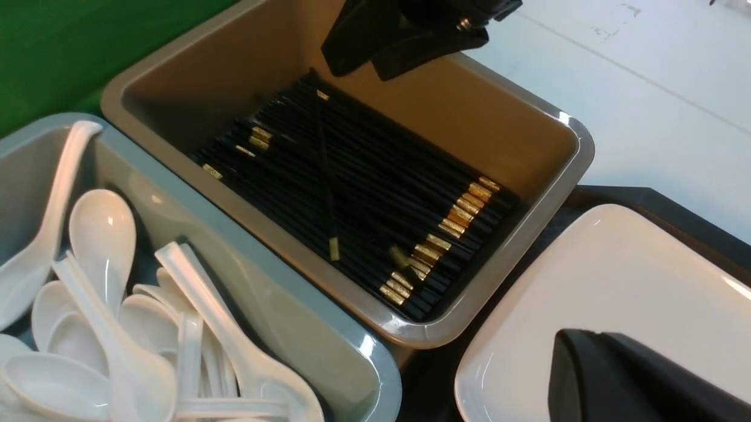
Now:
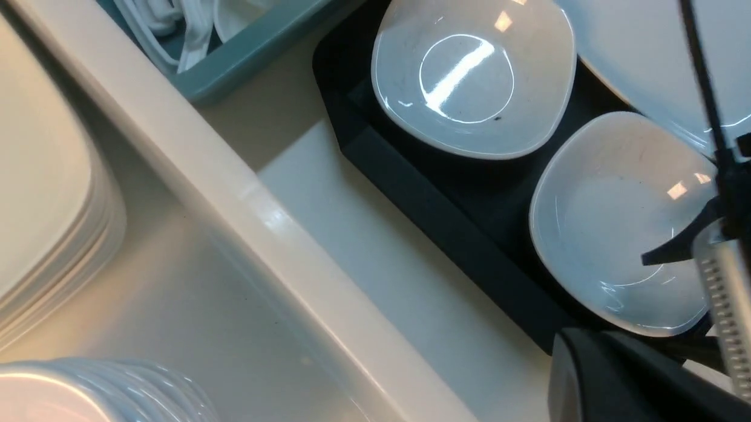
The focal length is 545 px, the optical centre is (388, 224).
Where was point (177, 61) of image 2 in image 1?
out of view
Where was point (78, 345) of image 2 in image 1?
out of view
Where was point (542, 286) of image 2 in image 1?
out of view
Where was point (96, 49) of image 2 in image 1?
out of view
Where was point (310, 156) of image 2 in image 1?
out of view
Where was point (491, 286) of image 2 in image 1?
out of view
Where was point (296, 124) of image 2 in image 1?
out of view
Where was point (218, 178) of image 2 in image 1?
out of view
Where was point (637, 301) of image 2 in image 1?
out of view
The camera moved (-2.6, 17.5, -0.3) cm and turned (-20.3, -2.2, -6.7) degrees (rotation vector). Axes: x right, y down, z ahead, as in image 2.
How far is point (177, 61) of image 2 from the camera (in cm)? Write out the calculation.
In image 1: out of view, so can't triangulate
Depth ≈ 34.3 cm
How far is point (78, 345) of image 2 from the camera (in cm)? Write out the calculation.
In image 1: out of view, so can't triangulate
Depth ≈ 31.0 cm
